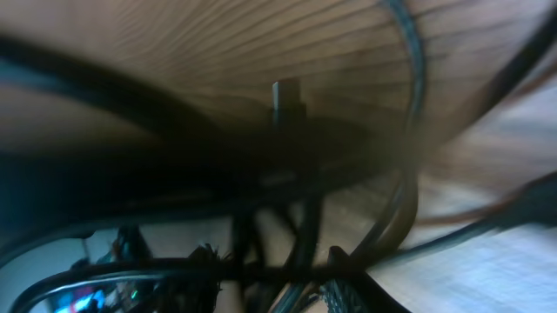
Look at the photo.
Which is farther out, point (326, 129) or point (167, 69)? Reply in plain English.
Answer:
In this photo, of point (326, 129) and point (167, 69), the more distant one is point (167, 69).
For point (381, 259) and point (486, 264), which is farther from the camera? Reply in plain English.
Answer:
Between point (381, 259) and point (486, 264), the one lying at greater depth is point (381, 259).
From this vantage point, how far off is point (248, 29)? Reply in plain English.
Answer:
The distance from the camera to point (248, 29) is 169 millimeters.
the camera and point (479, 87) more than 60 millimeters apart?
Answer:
yep
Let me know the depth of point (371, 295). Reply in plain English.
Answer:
Looking through the camera, point (371, 295) is about 61 millimeters away.
